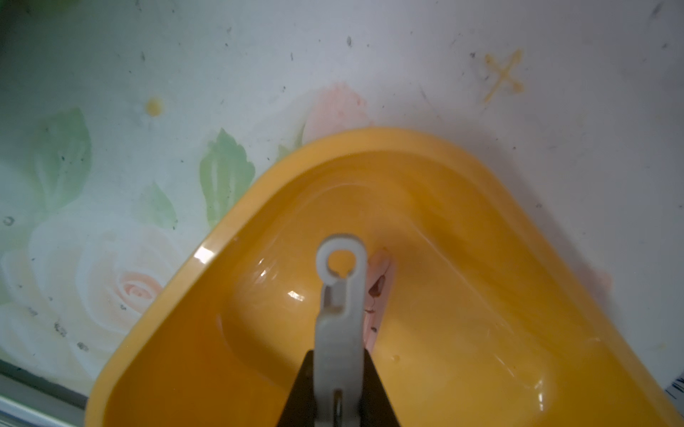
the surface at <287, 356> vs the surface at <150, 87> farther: the surface at <287, 356>
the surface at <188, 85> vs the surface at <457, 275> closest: the surface at <188, 85>
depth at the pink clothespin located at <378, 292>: 5.5 inches
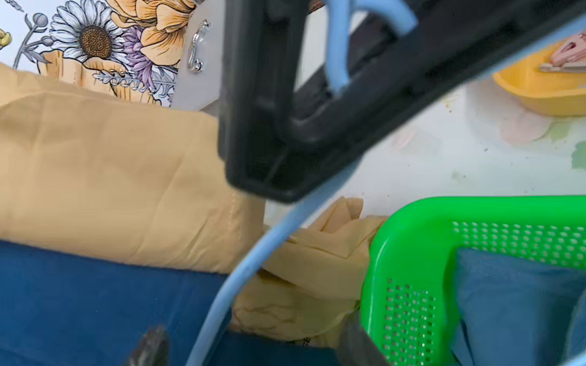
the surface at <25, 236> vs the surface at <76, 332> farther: the surface at <76, 332>
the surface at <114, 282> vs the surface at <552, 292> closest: the surface at <114, 282>
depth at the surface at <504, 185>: 15.6 inches
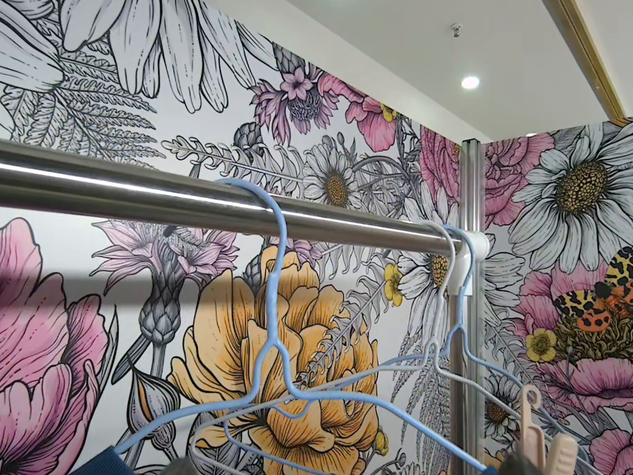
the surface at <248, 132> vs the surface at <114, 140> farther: the surface at <248, 132>
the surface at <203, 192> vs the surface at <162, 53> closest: the surface at <203, 192>
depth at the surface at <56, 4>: 13.8 inches
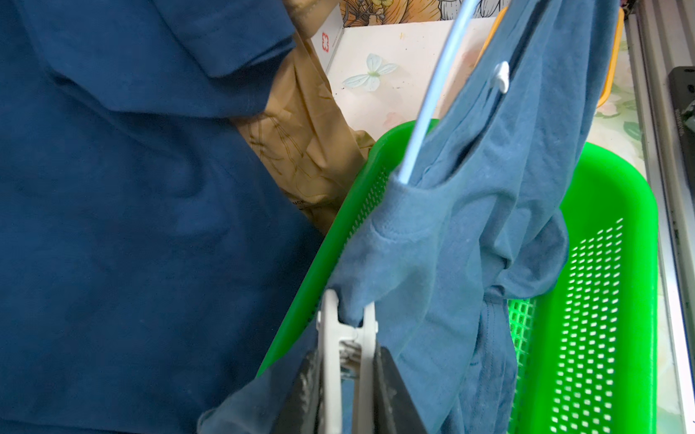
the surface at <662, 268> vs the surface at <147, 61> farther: the surface at <662, 268>
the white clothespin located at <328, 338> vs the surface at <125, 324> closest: the white clothespin located at <328, 338>
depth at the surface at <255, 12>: 5.7 inches
